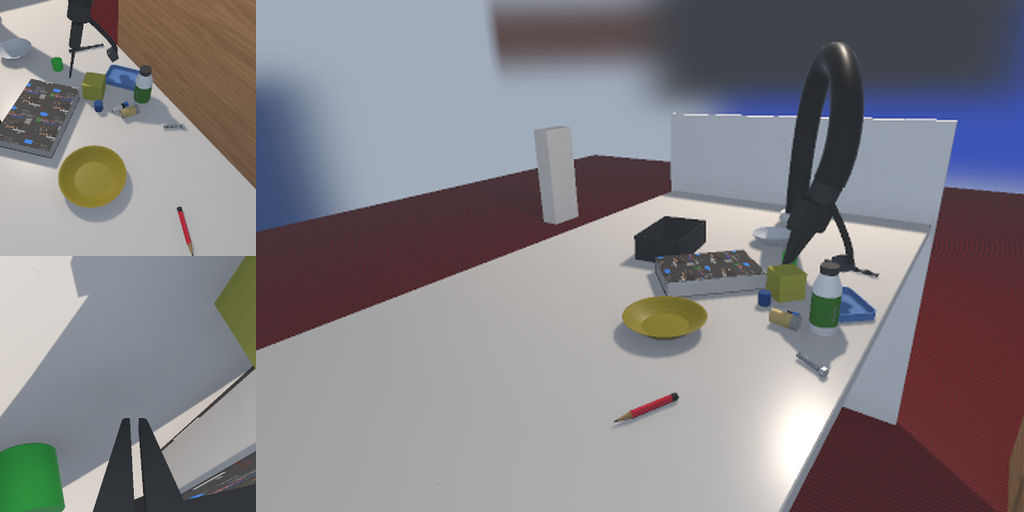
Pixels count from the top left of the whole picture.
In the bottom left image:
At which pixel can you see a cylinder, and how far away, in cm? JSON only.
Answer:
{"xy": [26, 485], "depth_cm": 13.4}

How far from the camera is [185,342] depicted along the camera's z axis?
11.1 centimetres

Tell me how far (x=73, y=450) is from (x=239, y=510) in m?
0.214

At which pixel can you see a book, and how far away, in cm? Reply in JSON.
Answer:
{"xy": [239, 443], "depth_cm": 15.3}

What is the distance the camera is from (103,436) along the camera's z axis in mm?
166

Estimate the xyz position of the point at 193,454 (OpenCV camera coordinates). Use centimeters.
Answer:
(4.1, 4.5, 18.6)

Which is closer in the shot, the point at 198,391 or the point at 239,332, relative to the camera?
the point at 239,332

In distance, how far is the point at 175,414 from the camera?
168 millimetres

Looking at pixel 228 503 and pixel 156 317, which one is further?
pixel 228 503

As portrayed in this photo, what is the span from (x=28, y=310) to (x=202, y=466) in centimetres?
14.3

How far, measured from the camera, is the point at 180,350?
115 mm

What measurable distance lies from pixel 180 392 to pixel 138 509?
25.8cm

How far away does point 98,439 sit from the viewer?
0.167 m

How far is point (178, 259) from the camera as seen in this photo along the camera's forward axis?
78 mm

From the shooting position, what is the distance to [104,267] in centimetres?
7.3

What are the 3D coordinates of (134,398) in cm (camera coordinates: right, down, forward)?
(0.3, 0.7, 13.7)

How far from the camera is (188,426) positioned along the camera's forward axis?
18.7 centimetres

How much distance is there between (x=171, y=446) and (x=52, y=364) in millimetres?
132

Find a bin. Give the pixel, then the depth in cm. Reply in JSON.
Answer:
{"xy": [234, 506], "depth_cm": 30.4}
